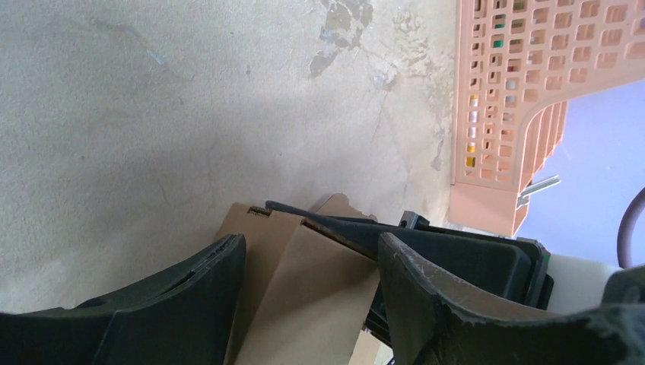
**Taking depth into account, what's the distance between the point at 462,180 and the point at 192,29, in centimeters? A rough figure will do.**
40 cm

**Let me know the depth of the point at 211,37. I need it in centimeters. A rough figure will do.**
18 cm

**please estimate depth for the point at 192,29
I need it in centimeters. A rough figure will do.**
17 cm

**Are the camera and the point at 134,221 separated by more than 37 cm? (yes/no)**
No

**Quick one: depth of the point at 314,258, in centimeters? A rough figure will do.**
14 cm

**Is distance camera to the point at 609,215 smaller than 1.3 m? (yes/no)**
Yes

